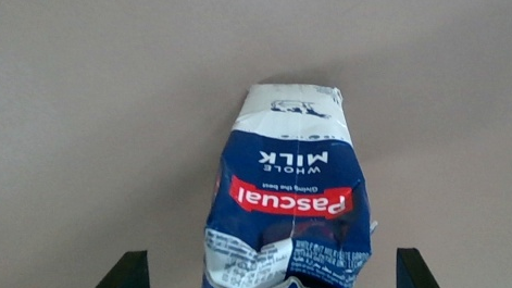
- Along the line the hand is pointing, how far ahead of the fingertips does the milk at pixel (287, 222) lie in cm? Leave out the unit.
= 0.8
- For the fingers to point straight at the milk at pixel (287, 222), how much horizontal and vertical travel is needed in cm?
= 0.6 to the right, then 1.1 up
